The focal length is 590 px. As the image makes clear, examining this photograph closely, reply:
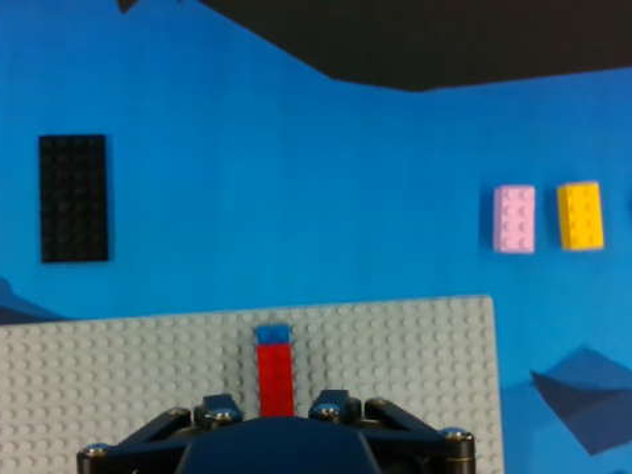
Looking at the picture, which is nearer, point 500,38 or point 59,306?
point 59,306

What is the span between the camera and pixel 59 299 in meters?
0.291

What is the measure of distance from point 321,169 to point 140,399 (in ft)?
0.483

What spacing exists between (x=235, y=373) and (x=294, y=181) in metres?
0.102

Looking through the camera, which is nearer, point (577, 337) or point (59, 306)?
point (59, 306)

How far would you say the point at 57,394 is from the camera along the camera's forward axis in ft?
0.944

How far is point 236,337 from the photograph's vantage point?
0.296 meters

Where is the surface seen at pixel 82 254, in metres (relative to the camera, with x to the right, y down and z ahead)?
(-0.115, 0.009, 0.288)

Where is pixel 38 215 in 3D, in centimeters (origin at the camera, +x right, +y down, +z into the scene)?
(-13.8, -1.1, 29.0)

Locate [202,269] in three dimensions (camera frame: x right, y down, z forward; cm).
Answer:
(-5.7, 1.6, 29.7)

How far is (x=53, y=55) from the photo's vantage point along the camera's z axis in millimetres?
293

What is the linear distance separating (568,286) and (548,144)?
7.3cm

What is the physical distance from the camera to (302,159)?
30.3 cm

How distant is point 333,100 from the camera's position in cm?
30.5

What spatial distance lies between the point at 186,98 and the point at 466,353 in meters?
0.192

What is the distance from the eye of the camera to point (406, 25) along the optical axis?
1.013 feet

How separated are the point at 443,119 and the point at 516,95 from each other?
0.040 meters

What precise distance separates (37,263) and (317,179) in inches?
5.78

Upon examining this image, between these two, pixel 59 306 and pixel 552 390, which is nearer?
pixel 59 306

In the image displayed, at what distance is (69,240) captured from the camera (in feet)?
0.944

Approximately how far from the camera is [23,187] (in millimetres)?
290
